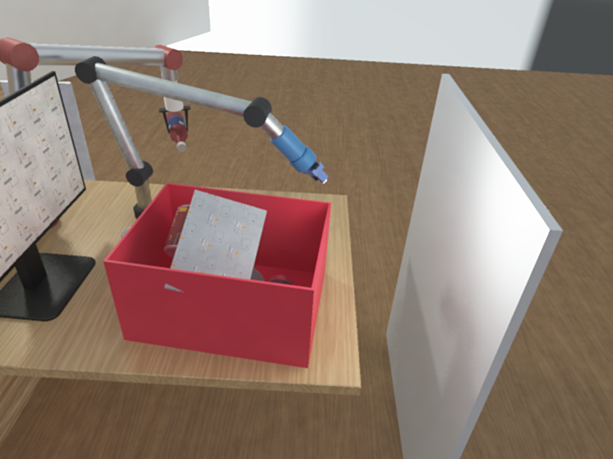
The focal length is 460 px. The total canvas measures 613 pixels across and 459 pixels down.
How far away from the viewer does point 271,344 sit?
3.043 ft

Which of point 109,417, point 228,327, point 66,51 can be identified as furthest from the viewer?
point 109,417

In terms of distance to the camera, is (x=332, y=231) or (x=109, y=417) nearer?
(x=332, y=231)

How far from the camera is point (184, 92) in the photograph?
1.066 m

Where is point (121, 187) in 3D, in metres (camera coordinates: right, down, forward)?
(-0.602, -0.139, 1.493)

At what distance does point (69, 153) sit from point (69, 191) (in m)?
0.095

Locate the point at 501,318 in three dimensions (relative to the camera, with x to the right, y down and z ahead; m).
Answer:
(0.349, 0.159, 0.822)

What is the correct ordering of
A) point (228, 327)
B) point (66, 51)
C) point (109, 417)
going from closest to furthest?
1. point (228, 327)
2. point (66, 51)
3. point (109, 417)

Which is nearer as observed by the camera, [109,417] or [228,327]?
[228,327]

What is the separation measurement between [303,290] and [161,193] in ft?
1.493

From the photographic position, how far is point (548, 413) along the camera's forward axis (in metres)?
1.658

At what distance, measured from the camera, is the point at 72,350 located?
3.158ft

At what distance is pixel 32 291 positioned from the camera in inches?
42.57

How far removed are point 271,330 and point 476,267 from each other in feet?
1.448

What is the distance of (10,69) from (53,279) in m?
0.512

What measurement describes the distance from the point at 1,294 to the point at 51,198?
246 mm

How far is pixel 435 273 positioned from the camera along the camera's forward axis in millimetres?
1252

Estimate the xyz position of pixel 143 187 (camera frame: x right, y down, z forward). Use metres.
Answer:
(-0.461, -0.118, 1.293)

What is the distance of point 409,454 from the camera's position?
1423 millimetres

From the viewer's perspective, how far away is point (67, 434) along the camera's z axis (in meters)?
1.512

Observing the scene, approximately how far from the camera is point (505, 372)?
179.6cm

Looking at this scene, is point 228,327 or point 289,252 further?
point 289,252

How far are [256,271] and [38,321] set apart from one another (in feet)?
1.624
